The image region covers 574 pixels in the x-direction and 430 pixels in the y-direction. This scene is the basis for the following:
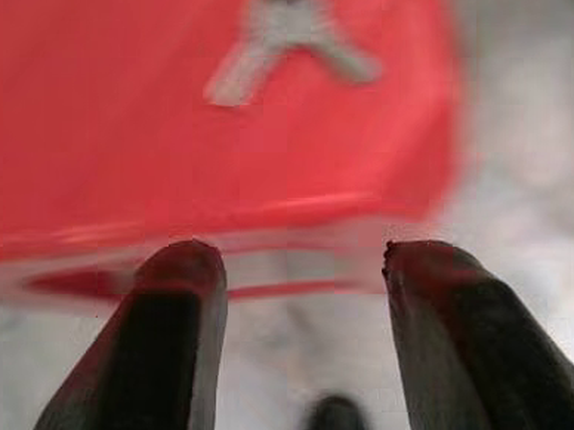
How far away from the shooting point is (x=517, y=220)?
2.047ft

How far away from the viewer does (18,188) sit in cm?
20.6

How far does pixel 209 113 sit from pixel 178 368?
0.481ft

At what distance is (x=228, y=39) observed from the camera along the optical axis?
0.655 ft

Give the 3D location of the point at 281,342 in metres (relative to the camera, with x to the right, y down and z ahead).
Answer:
(-0.007, 0.136, 0.633)

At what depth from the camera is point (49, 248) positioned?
20.4cm

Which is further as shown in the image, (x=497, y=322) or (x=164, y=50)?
(x=164, y=50)

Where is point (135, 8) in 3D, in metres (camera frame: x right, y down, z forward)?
(-0.053, -0.072, 0.205)

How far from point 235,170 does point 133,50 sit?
0.056m

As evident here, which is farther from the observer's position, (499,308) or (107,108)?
(107,108)

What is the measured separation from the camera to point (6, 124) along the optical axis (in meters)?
0.208

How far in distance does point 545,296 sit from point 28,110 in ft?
1.813

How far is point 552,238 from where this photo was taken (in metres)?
0.618

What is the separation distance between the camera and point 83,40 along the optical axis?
20.7 cm

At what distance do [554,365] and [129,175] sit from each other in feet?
0.538

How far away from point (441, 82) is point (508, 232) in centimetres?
47.2

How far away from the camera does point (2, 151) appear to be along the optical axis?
0.208 meters

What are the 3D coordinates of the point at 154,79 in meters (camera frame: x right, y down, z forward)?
(-0.046, -0.047, 0.202)

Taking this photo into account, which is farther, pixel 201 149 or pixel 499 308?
pixel 201 149

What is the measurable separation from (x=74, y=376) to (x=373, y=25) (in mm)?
161

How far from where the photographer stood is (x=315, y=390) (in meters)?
0.625
